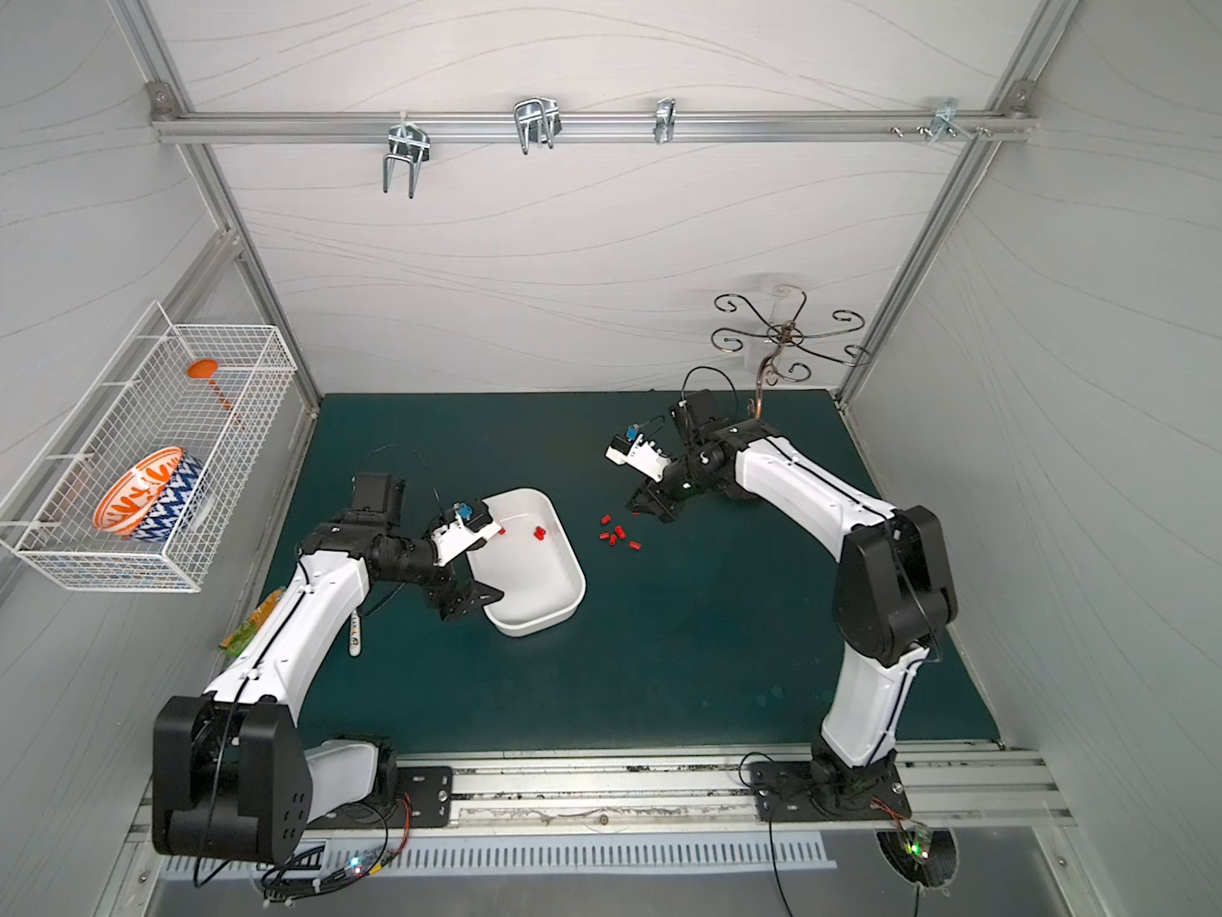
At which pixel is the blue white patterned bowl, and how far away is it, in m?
(176, 508), 0.596 m
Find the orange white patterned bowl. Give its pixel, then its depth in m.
(149, 503), 0.582 m
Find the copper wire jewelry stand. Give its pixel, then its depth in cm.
(786, 340), 88.0 cm
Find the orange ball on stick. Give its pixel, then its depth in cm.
(203, 369), 79.9 cm
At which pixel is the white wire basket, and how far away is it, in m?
(140, 488), 0.663 m
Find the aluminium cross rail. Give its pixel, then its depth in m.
(168, 125), 0.779 m
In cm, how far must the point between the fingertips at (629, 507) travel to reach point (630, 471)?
9.9
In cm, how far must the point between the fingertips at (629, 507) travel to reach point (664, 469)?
11.1
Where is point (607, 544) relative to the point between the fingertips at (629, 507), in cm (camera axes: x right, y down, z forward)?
-2.7, 7.6, 9.3
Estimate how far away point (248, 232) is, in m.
0.961
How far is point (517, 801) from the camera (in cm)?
75.7
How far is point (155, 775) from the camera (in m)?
0.408
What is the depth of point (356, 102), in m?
0.818
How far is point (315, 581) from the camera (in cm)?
53.9
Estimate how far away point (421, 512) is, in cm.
72.0
